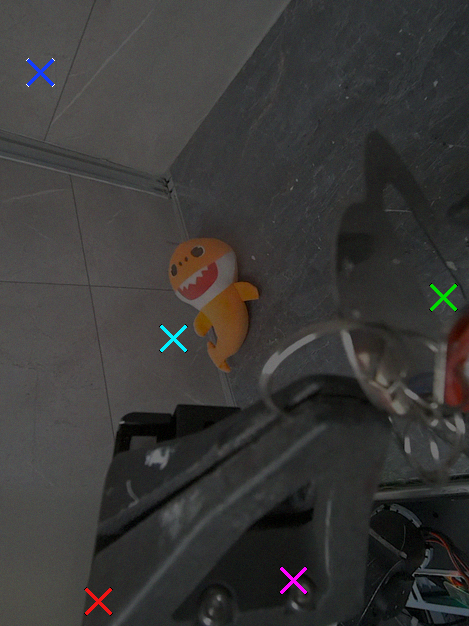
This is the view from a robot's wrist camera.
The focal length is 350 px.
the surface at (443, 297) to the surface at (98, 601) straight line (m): 0.387
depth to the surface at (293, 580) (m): 0.089
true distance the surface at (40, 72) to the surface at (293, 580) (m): 0.764
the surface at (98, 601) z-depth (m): 0.083
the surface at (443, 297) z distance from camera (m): 0.369
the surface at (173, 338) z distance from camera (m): 0.725
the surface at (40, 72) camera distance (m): 0.602
